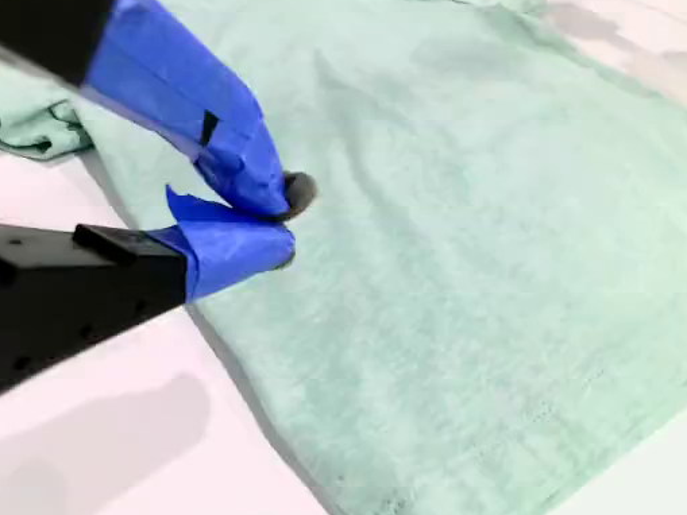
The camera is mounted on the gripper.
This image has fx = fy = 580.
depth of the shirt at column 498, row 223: 7.7 in
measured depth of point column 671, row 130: 9.8 in
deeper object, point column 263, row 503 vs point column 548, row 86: point column 548, row 86
